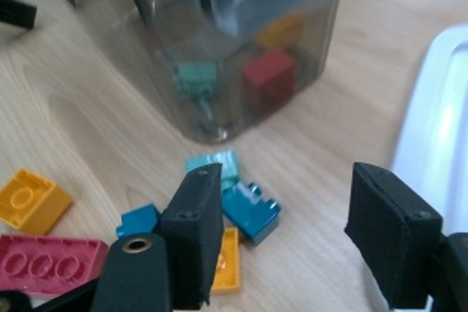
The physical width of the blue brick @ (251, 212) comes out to two centimetres.
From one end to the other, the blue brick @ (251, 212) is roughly four centimetres.
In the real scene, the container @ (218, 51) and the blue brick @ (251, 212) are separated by nine centimetres, point to point.
